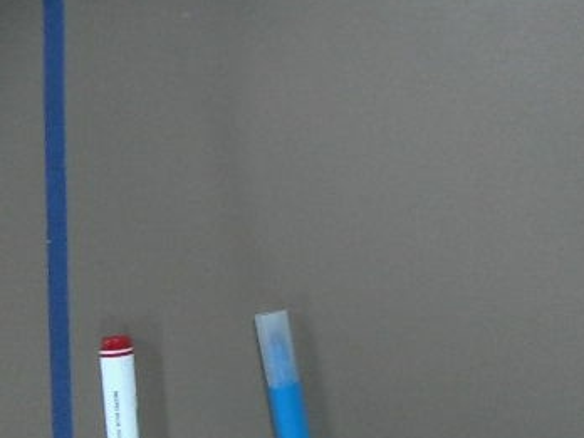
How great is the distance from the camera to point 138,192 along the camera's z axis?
0.385m

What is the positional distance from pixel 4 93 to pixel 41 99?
0.72 inches

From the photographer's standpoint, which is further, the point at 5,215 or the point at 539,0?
the point at 5,215

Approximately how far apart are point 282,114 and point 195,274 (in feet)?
0.291

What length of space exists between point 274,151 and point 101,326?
12.0cm

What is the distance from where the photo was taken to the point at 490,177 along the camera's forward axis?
37.0 centimetres

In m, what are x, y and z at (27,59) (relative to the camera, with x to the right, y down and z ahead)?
(-0.127, -0.077, 0.388)

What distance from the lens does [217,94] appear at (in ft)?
1.249

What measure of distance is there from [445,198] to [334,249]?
59 mm

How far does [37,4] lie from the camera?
1.269 feet

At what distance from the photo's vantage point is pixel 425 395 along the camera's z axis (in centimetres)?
37.5

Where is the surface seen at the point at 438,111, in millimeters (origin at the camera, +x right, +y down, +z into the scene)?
(71, -52, 371)

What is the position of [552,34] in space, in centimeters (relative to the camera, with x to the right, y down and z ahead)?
(12.6, -9.0, 36.6)

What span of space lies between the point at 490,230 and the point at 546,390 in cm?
8.3

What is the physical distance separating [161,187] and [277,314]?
0.275 ft

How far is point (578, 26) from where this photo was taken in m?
0.364

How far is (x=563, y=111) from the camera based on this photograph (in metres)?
0.366

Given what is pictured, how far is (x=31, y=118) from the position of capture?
1.276 ft

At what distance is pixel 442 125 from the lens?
37.1 centimetres
